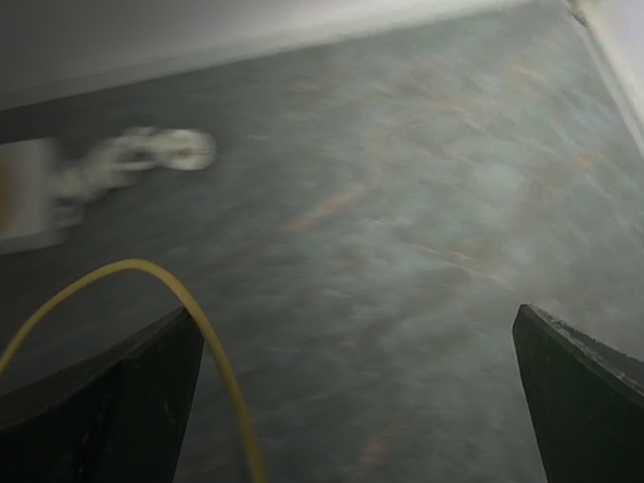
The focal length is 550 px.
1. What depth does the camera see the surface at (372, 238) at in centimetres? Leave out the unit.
41.1
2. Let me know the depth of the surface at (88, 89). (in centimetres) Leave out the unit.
47.8
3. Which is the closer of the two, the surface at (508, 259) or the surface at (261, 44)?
surface at (508, 259)
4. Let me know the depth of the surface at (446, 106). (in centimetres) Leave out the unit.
44.9
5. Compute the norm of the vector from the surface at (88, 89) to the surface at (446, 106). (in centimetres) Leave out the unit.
30.1
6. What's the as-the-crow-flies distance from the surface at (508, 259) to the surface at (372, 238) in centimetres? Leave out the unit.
10.1
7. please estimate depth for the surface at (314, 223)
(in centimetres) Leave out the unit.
41.9
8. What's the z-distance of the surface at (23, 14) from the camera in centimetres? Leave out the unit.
43.4
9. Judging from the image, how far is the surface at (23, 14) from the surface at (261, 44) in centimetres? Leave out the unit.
18.2
